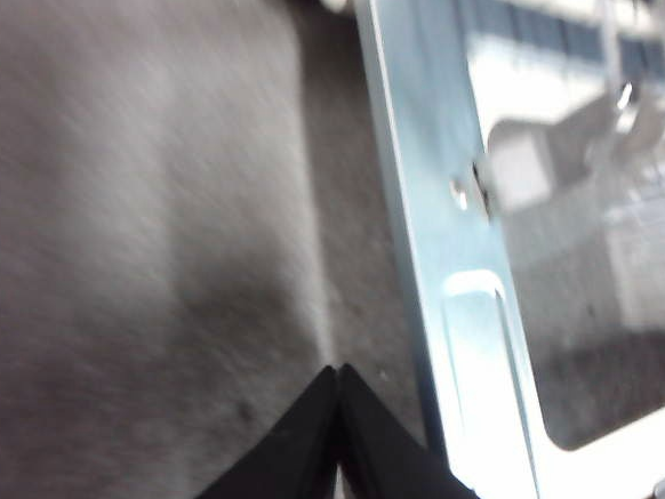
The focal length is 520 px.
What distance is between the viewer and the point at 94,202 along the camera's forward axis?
12.0 cm

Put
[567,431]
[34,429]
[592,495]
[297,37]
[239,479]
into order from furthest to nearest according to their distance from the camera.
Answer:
[567,431] > [297,37] > [592,495] > [34,429] > [239,479]

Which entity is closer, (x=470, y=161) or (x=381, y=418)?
(x=381, y=418)

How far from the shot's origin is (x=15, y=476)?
10.2cm

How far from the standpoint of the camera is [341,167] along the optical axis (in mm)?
159

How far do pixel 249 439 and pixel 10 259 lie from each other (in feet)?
0.219

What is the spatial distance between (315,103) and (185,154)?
0.150 feet

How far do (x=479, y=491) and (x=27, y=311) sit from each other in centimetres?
10.1

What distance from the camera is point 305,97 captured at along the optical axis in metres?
0.157

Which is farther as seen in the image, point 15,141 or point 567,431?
point 567,431

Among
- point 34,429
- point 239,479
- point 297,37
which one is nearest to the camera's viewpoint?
point 239,479

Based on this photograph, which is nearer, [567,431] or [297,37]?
[297,37]

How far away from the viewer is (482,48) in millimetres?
139

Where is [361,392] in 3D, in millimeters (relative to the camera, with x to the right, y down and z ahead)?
(6, 29, 104)

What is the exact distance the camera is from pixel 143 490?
0.371 feet

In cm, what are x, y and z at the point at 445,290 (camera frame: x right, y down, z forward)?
(2.4, 0.9, 11.1)

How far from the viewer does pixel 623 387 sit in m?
0.209

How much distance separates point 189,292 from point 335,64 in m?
0.087

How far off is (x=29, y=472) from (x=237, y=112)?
0.098m

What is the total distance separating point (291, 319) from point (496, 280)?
5.4 centimetres

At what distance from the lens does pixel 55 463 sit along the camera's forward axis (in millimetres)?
106

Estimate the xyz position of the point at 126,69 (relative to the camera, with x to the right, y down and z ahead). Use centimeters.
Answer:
(-5.1, -4.5, 13.1)

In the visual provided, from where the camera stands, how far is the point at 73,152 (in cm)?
12.1
